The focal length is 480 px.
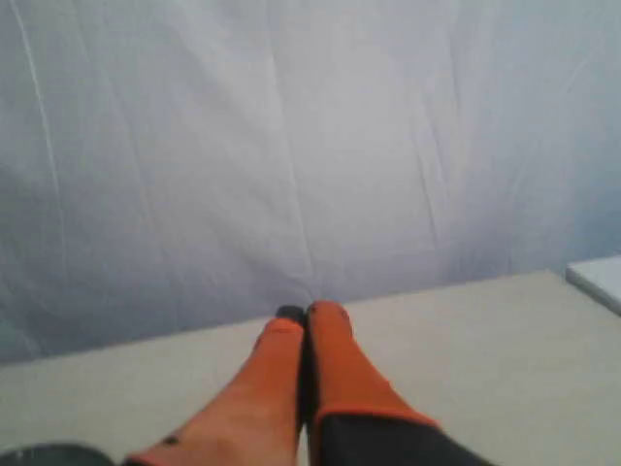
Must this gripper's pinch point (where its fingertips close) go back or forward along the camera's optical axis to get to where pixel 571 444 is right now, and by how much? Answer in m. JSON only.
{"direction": "forward", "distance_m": 0.270}

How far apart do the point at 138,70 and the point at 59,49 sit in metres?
0.116

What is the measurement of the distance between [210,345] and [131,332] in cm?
24.6

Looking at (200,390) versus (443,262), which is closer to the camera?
(200,390)

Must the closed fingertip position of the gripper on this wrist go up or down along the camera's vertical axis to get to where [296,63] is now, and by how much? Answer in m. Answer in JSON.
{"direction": "up", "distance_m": 0.257}

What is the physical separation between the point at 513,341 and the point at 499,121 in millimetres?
363

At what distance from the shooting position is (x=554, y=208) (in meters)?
0.790

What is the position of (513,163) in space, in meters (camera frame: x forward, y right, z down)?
(0.772, 0.328, -0.079)

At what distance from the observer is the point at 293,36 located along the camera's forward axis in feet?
2.328

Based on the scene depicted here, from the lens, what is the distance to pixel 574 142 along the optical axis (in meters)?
0.764

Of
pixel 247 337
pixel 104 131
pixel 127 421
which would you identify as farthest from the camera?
pixel 104 131

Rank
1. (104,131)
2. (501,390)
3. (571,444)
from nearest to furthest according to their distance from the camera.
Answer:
(571,444) < (501,390) < (104,131)

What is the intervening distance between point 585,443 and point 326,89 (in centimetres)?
54.5

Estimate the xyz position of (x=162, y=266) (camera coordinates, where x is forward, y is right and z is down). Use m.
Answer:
(0.810, -0.248, 0.090)

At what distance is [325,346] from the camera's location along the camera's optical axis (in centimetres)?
9.3

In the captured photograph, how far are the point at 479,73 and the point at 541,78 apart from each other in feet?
0.315

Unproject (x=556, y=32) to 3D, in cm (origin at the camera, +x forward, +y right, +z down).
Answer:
(71.7, 36.7, -26.8)

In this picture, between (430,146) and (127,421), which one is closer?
(127,421)

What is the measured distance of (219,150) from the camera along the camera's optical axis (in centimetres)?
75.9

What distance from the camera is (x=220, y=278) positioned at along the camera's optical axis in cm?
81.6

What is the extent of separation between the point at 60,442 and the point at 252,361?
1.797ft

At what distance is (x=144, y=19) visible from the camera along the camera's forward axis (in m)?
0.704

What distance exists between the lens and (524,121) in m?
0.755

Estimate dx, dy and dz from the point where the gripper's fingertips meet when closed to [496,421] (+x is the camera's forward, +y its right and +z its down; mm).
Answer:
(310, 167, 154)

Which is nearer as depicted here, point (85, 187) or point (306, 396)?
point (306, 396)

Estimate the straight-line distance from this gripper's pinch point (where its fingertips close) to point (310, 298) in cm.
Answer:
71.3

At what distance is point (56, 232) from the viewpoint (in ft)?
2.608
